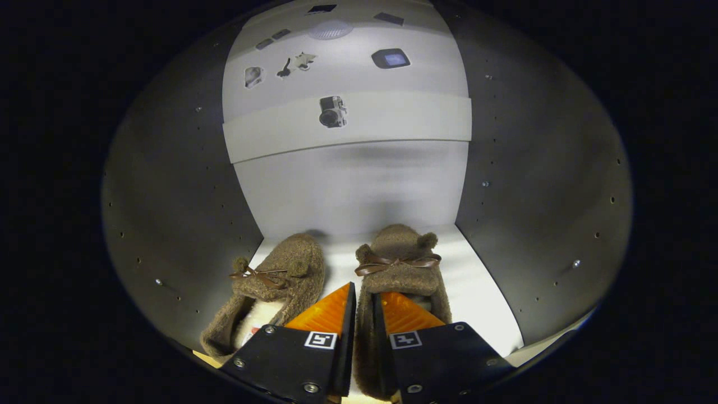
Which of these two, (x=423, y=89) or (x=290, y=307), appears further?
(x=423, y=89)

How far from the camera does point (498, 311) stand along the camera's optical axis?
0.428ft

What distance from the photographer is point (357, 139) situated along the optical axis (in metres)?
0.203

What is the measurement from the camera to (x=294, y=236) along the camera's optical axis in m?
0.224

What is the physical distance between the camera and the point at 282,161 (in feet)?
0.705

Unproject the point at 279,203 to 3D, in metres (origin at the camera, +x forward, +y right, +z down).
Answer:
(0.250, -0.125, -0.010)

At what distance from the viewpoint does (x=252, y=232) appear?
10.07 inches

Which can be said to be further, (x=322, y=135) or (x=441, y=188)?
(x=441, y=188)

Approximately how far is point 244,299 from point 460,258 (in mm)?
259

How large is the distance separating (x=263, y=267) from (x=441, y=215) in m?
0.253

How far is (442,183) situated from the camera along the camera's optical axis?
0.775 feet

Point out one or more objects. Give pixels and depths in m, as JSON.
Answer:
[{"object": "pale shelf", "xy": [359, 125], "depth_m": 0.195}]

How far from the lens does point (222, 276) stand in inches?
6.61

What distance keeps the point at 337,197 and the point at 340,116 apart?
0.120m

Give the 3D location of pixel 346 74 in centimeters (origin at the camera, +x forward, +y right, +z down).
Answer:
(16.1, -2.0, -18.5)

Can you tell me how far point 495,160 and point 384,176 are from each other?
5.49 inches

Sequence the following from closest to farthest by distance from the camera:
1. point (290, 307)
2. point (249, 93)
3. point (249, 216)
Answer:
point (290, 307)
point (249, 93)
point (249, 216)

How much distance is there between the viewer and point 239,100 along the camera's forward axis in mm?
162
